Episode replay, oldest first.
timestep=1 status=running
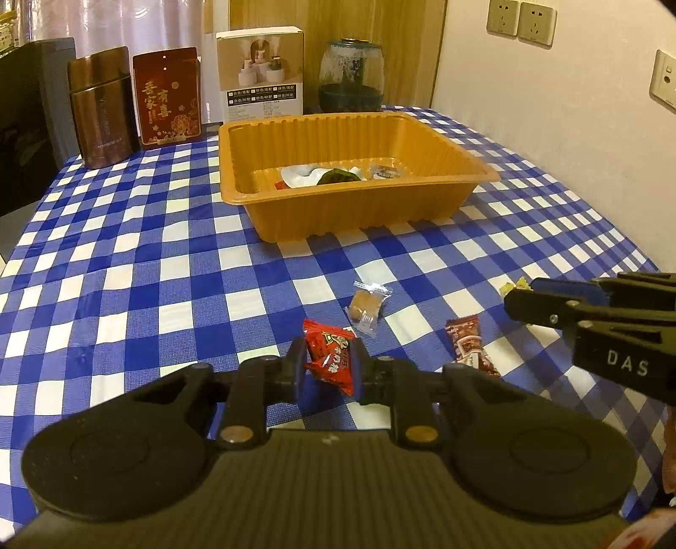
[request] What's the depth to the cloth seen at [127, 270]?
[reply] 24.4 centimetres.
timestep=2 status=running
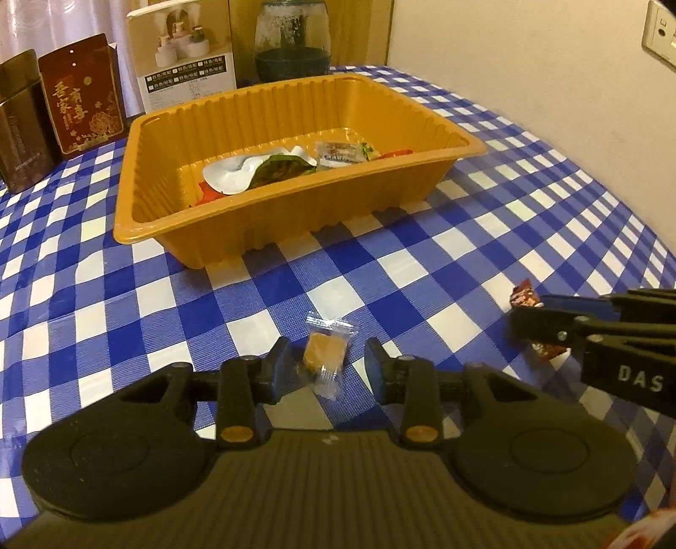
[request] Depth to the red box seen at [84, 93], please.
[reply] 28.0 centimetres.
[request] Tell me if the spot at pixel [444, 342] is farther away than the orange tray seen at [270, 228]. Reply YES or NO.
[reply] NO.
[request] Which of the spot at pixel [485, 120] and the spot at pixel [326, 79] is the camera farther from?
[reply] The spot at pixel [485, 120].
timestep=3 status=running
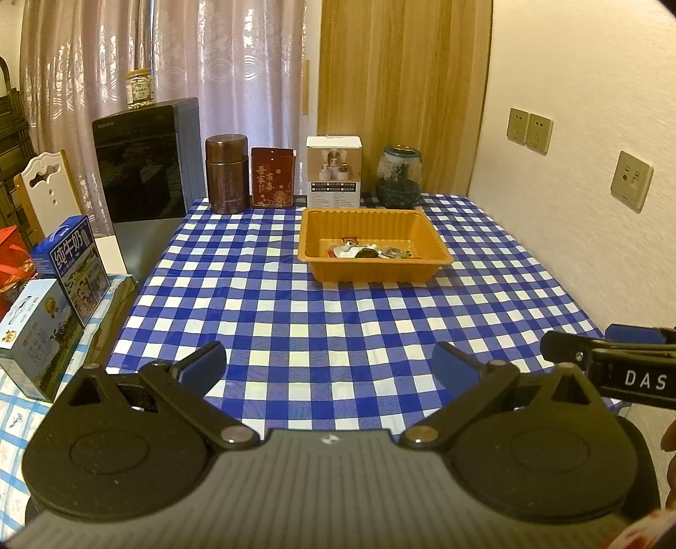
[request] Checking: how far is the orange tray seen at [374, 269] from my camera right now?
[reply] 55.0 centimetres.
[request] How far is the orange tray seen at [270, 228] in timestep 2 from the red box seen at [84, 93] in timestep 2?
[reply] 36.6 centimetres.
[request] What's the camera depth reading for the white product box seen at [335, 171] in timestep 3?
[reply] 74.3 centimetres.
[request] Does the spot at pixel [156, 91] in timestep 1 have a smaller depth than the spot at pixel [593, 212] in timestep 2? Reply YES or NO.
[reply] NO.
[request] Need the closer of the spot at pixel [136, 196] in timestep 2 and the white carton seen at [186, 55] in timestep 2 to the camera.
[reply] The spot at pixel [136, 196] in timestep 2.
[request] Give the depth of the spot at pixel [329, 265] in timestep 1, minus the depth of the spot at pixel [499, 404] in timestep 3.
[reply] 20.1 centimetres.
